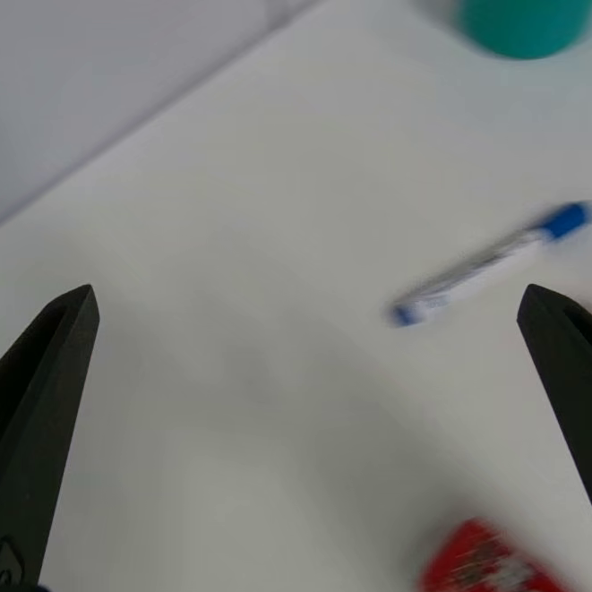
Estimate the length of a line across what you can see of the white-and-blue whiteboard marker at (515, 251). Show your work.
Real size: about 14.7 cm
Endpoints: (393, 320), (590, 210)
Size in the image = sqrt((590 - 393)^2 + (320 - 210)^2) = 226 px
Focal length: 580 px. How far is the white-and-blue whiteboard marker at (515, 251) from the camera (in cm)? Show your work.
Distance from the camera = focal length * real size / size in the image = 580 * 14.7 / 226 = 37.7 cm
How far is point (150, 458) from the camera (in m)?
0.367
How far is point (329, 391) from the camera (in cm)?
36.7
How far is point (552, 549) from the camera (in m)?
0.312
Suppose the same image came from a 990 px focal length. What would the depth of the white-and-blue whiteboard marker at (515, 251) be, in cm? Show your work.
Distance from the camera = focal length * real size / size in the image = 990 * 14.7 / 226 = 64.4 cm
